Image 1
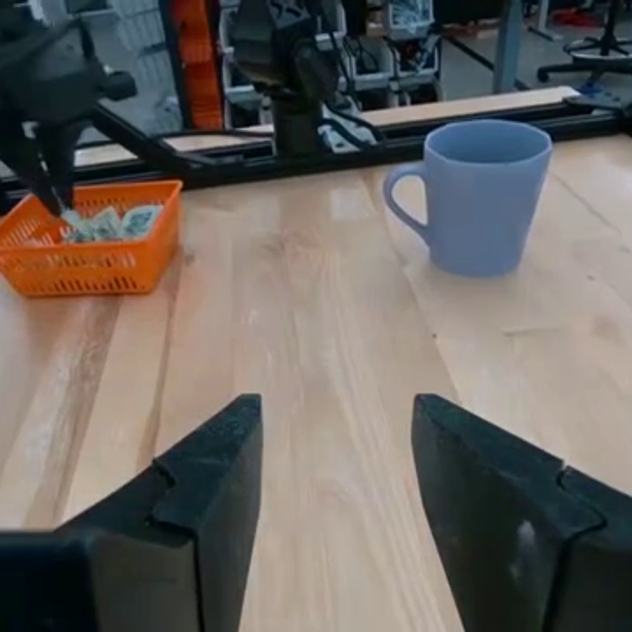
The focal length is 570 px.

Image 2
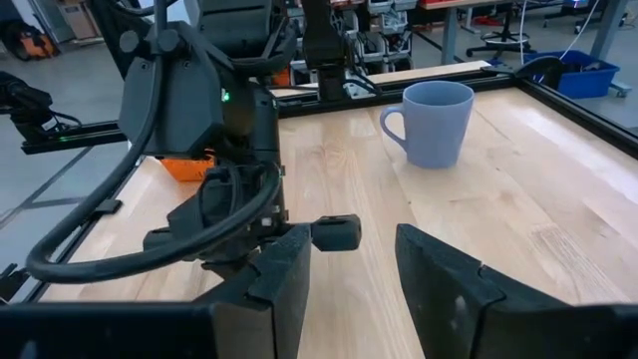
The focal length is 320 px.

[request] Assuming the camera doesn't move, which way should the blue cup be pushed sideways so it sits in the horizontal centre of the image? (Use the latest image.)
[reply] Left
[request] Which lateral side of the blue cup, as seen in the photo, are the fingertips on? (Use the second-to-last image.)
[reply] Left
